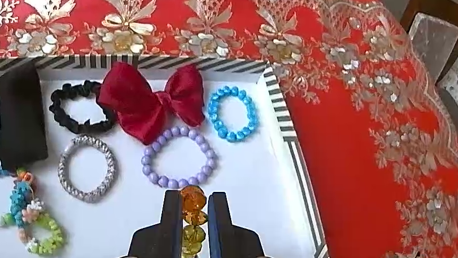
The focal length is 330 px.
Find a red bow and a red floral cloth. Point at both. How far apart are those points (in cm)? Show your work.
Red bow: pixel (141, 110), depth: about 31.5 cm
Red floral cloth: pixel (404, 220), depth: about 32.7 cm
Gap across the image: about 32.8 cm
Depth gap = 32.7 - 31.5 = 1.2 cm
Distance = sqrt(gap across the image^2 + depth gap^2) = sqrt(32.8^2 + 1.2^2) = 32.8 cm
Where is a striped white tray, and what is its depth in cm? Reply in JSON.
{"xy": [264, 179], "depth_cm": 32.2}
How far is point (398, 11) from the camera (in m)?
1.025
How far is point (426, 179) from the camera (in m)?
0.367
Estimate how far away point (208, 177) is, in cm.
31.2
